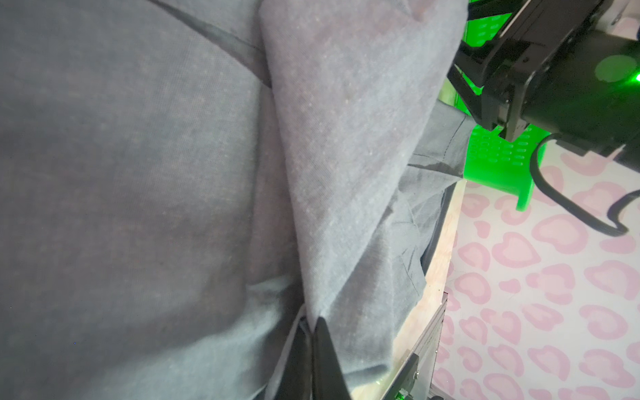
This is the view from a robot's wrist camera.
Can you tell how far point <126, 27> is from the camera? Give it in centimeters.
5.9 centimeters
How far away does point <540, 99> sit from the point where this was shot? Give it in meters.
0.157 meters
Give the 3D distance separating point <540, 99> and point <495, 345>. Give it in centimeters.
60.9 centimeters
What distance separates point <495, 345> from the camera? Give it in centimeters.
55.2 centimeters
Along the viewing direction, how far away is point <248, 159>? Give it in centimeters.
8.8 centimeters
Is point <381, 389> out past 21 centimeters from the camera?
yes
